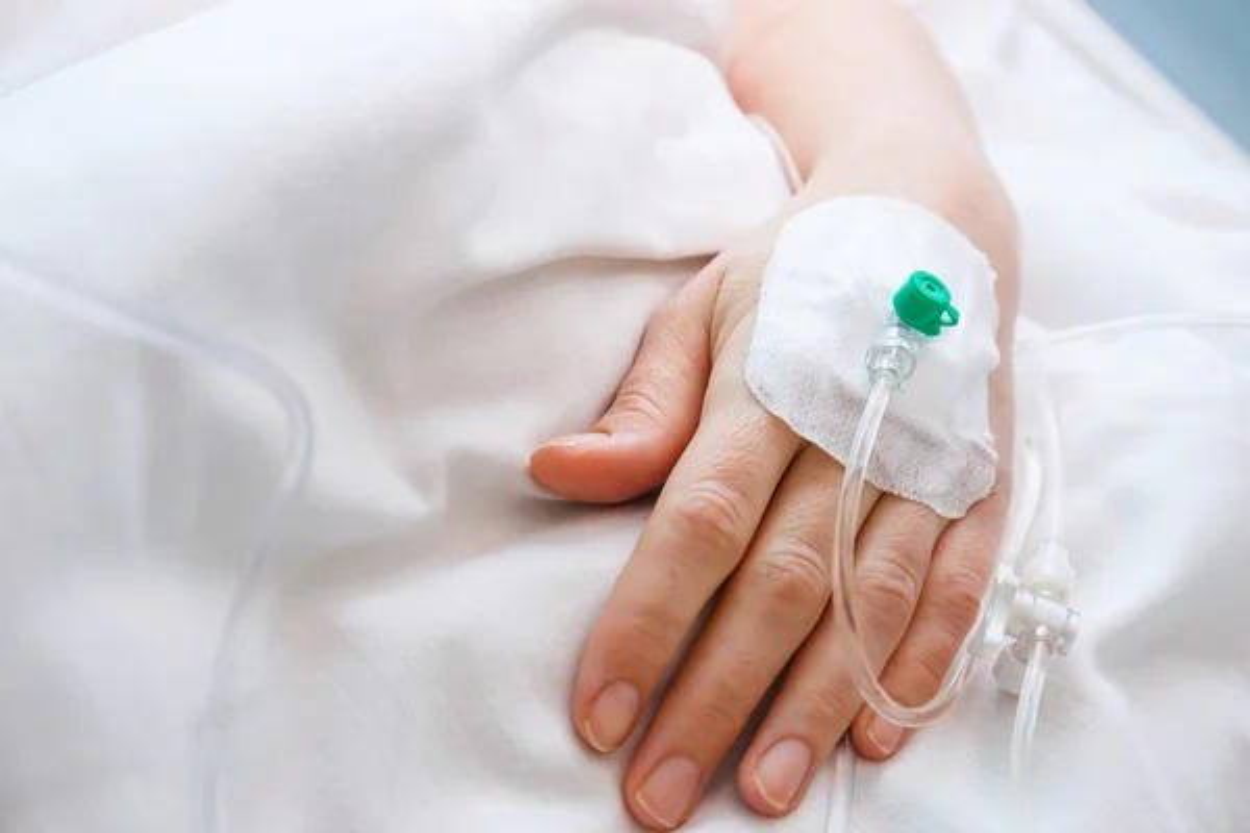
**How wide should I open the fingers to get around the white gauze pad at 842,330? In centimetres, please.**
~6.1 centimetres

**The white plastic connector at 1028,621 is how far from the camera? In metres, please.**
~0.423 metres

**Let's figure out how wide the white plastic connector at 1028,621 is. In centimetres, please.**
~2.1 centimetres

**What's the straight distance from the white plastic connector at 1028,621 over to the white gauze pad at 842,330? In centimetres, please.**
~7.9 centimetres

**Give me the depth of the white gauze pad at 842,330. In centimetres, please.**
~43.6 centimetres

